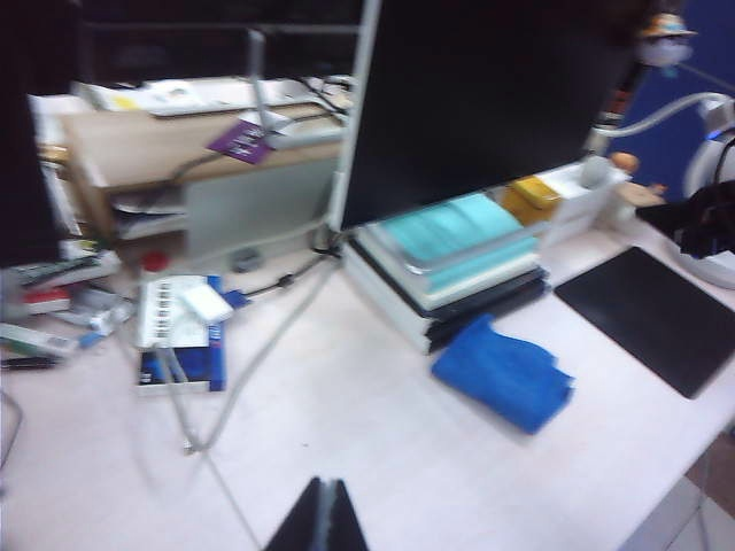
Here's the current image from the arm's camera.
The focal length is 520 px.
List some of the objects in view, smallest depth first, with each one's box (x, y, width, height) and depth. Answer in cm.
- black computer monitor: [333, 0, 320, 228]; 60.4 cm
- black pen: [1, 357, 56, 13]; 60.9 cm
- book: [138, 276, 88, 120]; 63.2 cm
- black computer monitor: [79, 0, 283, 85]; 68.6 cm
- white power adapter: [180, 284, 53, 41]; 69.6 cm
- blue cloth: [432, 315, 141, 119]; 73.8 cm
- purple card: [207, 121, 64, 43]; 83.4 cm
- blue cloth: [380, 193, 156, 97]; 85.1 cm
- book: [356, 232, 181, 78]; 87.1 cm
- black mouse pad: [555, 248, 180, 150]; 93.0 cm
- yellow box: [501, 176, 61, 50]; 93.1 cm

